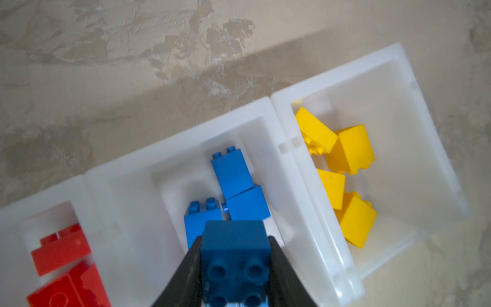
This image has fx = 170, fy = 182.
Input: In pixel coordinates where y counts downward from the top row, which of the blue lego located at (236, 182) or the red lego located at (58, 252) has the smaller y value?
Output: the blue lego
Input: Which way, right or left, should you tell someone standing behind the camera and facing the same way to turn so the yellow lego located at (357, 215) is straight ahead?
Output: right
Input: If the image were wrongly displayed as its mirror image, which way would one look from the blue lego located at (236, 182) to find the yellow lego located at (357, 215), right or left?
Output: left
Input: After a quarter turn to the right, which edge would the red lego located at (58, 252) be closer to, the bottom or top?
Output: top
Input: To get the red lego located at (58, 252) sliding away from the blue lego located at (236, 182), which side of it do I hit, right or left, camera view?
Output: right
